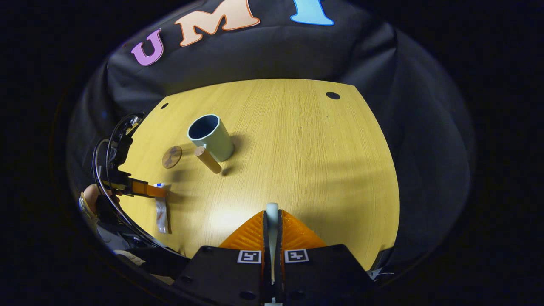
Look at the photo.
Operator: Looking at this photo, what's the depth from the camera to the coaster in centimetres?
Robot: around 33.7 centimetres
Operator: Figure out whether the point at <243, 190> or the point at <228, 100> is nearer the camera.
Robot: the point at <243, 190>
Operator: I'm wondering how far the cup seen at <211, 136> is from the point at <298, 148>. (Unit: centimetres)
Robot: around 19.3 centimetres
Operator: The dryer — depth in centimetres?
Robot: I can't tell, because I don't see any dryer.
